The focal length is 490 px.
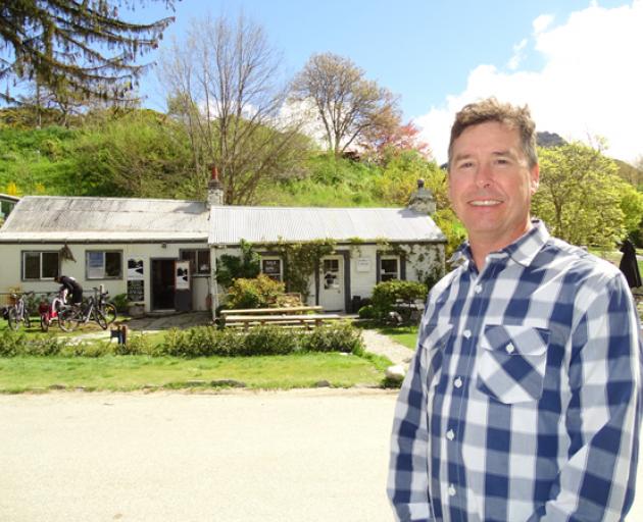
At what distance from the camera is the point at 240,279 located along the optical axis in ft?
56.9

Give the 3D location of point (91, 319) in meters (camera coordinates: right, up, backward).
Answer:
(-7.71, -1.97, -16.45)

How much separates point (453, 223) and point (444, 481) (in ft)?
89.4

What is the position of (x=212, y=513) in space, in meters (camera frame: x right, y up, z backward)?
(-0.87, -2.01, -3.91)

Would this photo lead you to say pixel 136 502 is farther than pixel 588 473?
Yes

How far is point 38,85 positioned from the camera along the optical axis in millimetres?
8273

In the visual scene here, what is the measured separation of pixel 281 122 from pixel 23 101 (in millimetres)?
24459

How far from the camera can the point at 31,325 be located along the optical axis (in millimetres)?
16344

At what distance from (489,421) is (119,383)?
7764 mm

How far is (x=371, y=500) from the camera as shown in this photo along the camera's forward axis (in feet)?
13.4

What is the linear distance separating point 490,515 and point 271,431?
4.53 meters

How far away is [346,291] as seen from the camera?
1964 cm

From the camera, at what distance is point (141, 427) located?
6.03 m

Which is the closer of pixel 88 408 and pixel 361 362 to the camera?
pixel 88 408

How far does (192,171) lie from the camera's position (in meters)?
32.8

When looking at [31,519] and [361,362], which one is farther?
[361,362]

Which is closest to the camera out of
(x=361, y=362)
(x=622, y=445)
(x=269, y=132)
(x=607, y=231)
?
(x=622, y=445)

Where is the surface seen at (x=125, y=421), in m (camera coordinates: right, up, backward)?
(-2.51, -2.05, -6.28)

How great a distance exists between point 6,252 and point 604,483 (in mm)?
22416

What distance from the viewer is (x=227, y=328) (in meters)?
12.4

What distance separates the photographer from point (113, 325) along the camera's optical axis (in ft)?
55.3

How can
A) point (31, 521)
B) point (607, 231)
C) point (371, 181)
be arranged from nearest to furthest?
point (31, 521)
point (607, 231)
point (371, 181)

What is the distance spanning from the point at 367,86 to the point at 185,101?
1808 centimetres
